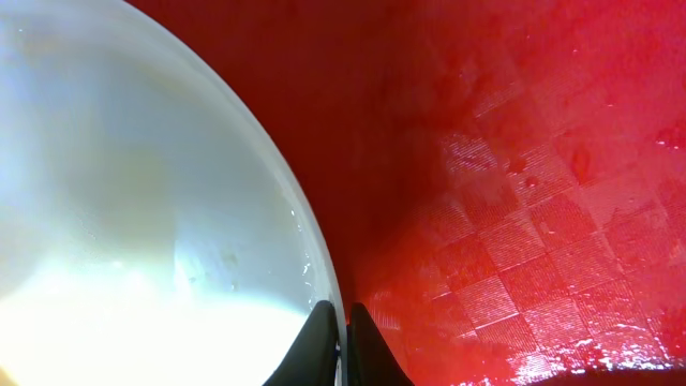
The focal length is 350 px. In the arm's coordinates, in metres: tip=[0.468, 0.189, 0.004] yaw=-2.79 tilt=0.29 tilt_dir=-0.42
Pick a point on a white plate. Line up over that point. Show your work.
White plate: pixel (140, 193)
Going straight down, the gripper lands at: (342, 309)
Gap right in the image ≈ -0.062 m
Gap up in the image ≈ 0.031 m
Image right, in the arm's axes = (cos(yaw), sin(yaw)) = (cos(-2.79), sin(-2.79)) = (-0.939, -0.344)
Image up, in the arm's axes = (-sin(yaw), cos(yaw)) = (0.344, -0.939)
Move = gap right × image right + gap up × image up = -0.062 × (-0.939, -0.344) + 0.031 × (0.344, -0.939) = (0.069, -0.008) m
New position = tip + move = (0.468, 0.189) + (0.069, -0.008) = (0.537, 0.181) m
Length of the move = √(0.069² + (-0.008)²) = 0.069 m
Lined up before the move (within 0.02 m)? 0.069 ≥ 0.02, so no
